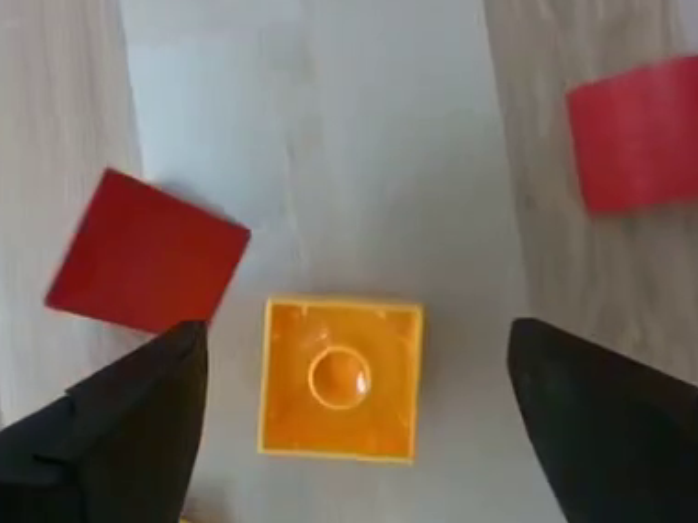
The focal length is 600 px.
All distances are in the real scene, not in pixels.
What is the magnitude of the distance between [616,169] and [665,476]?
8.3 cm

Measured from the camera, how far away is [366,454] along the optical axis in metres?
0.135

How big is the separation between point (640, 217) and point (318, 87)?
84 mm

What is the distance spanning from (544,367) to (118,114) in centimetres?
11.0

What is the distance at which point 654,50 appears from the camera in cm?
14.8

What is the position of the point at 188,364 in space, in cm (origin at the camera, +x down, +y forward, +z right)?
(1.6, 8.9, -2.5)

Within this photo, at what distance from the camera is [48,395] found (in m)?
0.139

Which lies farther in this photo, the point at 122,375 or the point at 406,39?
the point at 406,39

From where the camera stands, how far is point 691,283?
0.493ft

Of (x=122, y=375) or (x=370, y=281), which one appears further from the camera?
(x=370, y=281)

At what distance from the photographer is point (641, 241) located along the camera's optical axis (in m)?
0.149

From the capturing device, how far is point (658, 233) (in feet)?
0.490

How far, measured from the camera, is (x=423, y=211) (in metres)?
0.145

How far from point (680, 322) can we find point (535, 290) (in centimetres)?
3.6

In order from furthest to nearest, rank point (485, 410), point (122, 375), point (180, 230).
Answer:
point (485, 410)
point (180, 230)
point (122, 375)

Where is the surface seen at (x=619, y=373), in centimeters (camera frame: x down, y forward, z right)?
(1.5, 8.4, 3.7)

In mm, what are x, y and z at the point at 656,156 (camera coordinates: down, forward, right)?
(-22, 131, 65)

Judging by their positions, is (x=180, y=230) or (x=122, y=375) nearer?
(x=122, y=375)

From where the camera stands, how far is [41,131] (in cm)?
13.8

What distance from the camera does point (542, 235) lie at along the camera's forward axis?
0.484ft

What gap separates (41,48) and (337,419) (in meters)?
0.113

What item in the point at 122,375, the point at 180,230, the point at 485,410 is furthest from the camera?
the point at 485,410

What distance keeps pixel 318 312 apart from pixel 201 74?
0.064m
